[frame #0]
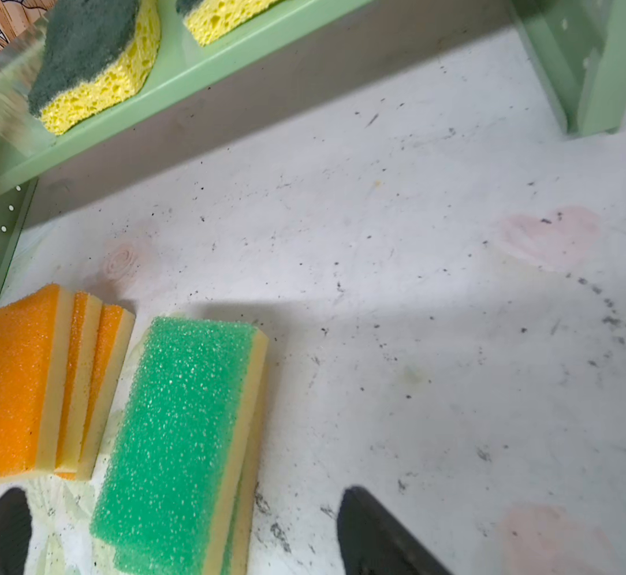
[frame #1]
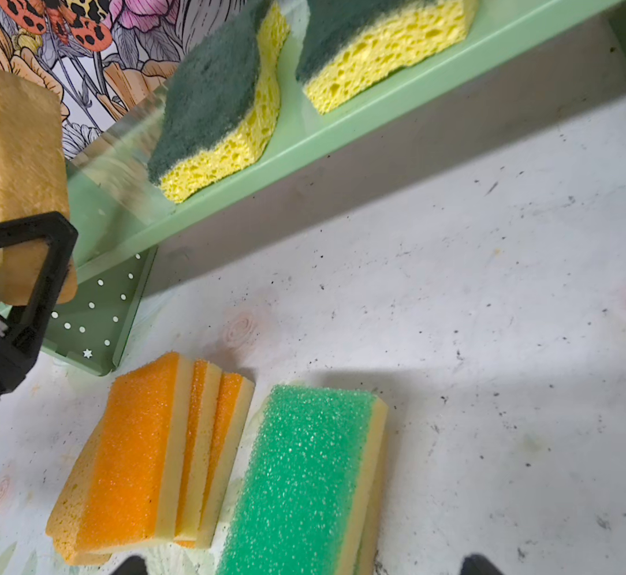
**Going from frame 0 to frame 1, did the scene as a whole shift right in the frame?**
Yes

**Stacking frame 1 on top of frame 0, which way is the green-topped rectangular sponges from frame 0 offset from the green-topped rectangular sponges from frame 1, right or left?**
Left

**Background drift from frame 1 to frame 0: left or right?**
Left

